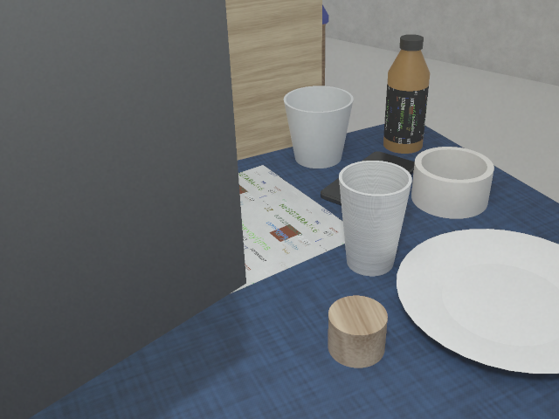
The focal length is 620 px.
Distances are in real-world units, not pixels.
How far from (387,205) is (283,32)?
0.651 m

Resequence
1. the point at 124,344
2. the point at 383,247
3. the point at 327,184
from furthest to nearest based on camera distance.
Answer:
the point at 327,184 > the point at 383,247 > the point at 124,344

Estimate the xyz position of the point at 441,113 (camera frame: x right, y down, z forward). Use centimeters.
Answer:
(68.8, -40.6, 261.8)

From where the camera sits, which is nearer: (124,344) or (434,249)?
(124,344)

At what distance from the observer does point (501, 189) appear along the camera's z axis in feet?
2.526

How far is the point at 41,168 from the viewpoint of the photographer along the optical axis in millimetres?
266

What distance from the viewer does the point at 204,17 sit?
298mm

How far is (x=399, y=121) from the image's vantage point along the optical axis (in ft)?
2.748

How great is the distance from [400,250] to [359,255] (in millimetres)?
69

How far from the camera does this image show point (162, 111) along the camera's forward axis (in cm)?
30.1

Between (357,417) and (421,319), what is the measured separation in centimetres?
11.5

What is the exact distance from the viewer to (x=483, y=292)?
0.599m

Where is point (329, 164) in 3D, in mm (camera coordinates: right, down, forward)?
(68, -61, 830)

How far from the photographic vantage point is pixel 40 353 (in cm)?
30.2

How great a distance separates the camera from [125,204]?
1.001 ft

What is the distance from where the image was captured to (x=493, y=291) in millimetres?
600

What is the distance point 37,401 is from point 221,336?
263 mm

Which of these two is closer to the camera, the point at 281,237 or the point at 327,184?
the point at 281,237

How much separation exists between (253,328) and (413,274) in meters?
0.168

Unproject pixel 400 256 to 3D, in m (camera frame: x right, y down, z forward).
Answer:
(0.129, 0.050, 0.660)

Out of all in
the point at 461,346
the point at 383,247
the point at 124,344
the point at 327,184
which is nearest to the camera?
the point at 124,344

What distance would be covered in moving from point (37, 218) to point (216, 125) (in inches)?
4.09

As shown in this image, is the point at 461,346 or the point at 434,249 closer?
the point at 461,346
